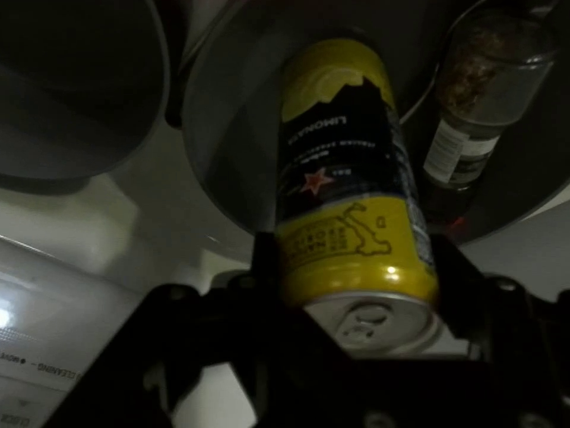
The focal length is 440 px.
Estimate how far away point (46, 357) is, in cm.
21.2
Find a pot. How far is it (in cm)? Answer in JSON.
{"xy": [23, 142], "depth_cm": 25.3}
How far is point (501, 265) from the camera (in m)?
0.399
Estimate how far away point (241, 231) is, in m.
0.378
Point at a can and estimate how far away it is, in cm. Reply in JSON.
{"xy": [344, 166], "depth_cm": 15.2}
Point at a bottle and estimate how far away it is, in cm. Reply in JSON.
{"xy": [474, 112], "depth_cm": 19.9}
